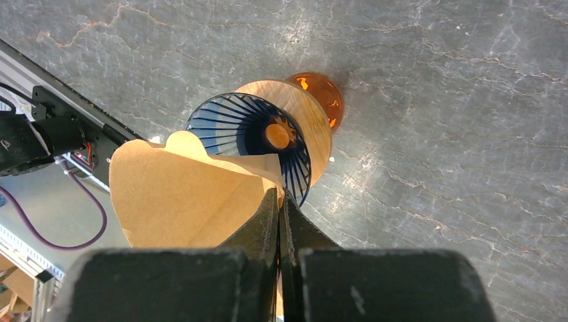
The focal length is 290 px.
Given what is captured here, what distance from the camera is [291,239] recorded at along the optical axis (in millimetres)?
84

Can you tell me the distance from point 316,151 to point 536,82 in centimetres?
23.8

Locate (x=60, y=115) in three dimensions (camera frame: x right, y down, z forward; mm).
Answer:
(-386, -80, 497)

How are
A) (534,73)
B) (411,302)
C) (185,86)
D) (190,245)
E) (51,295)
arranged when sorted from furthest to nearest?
(51,295), (185,86), (534,73), (190,245), (411,302)

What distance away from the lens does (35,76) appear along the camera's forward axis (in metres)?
0.502

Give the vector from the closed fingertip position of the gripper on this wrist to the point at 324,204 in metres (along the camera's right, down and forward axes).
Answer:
(0.060, 0.042, 0.255)

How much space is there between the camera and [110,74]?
449mm

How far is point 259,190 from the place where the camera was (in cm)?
16.0

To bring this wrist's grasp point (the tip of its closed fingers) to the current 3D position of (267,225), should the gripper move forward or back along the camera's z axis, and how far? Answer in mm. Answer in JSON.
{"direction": "back", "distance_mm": 54}

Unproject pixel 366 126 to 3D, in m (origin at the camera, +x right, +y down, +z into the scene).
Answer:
(0.100, -0.042, 0.348)

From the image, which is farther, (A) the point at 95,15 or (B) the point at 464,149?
(A) the point at 95,15

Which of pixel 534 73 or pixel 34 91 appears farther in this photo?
pixel 34 91

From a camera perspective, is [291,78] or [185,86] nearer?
[291,78]

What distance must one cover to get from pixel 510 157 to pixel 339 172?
0.612ft

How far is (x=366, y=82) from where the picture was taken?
331mm

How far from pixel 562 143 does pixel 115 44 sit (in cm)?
57.1

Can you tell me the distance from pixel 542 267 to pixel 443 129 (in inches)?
8.14

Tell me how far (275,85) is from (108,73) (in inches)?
14.23

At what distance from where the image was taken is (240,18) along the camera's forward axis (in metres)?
0.352

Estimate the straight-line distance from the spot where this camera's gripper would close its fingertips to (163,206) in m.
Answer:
0.062

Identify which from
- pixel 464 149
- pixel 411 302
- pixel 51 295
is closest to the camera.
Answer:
pixel 411 302

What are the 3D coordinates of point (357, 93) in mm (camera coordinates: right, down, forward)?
(87, -80, 338)

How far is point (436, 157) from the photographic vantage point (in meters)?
0.334

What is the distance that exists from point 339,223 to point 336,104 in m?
0.169

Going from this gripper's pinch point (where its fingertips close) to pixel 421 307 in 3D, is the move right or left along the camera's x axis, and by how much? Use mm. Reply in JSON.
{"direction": "right", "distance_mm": 16}

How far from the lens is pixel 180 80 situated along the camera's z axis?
0.411 metres

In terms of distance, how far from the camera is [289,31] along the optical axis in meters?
0.339
